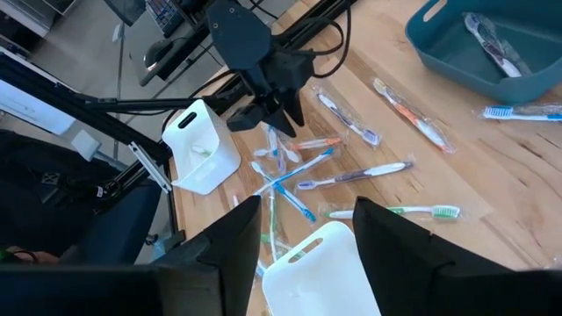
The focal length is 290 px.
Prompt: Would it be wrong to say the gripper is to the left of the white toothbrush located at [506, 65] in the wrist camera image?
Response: no

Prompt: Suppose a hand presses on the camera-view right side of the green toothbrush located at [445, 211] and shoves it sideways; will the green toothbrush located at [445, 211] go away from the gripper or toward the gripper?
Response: toward the gripper

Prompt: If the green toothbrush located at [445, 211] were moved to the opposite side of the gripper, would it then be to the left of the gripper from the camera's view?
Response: yes

